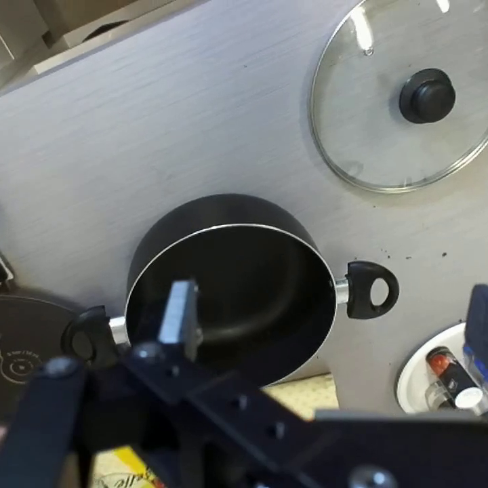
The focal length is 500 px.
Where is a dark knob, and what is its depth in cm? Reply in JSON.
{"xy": [427, 99], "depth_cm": 54.6}
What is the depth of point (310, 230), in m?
0.658
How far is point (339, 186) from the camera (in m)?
0.630
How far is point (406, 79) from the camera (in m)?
0.570
